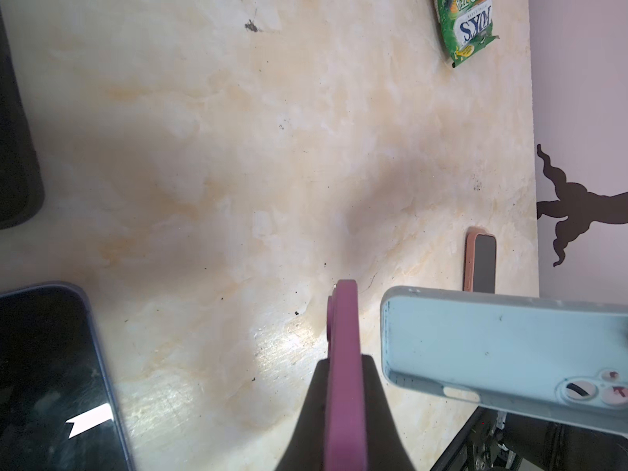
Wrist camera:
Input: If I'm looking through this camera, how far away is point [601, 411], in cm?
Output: Roughly 14.0 cm from the viewpoint.
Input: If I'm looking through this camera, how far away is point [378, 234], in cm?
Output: Roughly 23.9 cm from the viewpoint.
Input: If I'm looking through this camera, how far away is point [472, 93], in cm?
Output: Roughly 32.8 cm from the viewpoint.
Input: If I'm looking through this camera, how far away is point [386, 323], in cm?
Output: Roughly 16.8 cm from the viewpoint.
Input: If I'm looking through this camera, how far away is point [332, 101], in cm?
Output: Roughly 20.5 cm from the viewpoint.
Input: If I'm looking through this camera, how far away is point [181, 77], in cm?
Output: Roughly 15.0 cm from the viewpoint.
